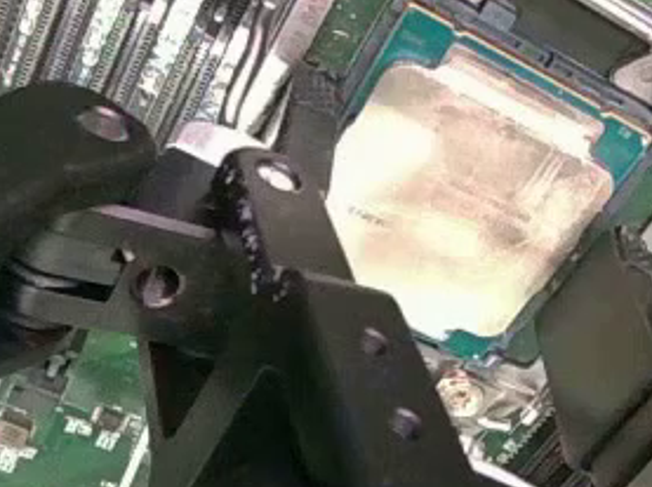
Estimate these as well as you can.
The camera is separated from point column 170, row 104 by 151 mm.
The range from the camera to point column 481, row 208 is 150 mm.
Comparing point column 467, row 158 and point column 182, row 215, the more distant object is point column 467, row 158.
The distance between the lens and point column 368, row 318 is 89 mm.
Point column 617, row 121 appears at a camera distance of 144 mm.
The distance from the camera to point column 22, row 132 is 98 mm.
The straight-line distance between point column 467, row 158 and point column 368, row 318 is 62 mm.
The distance from point column 170, row 104 to point column 22, row 132 is 55 mm.
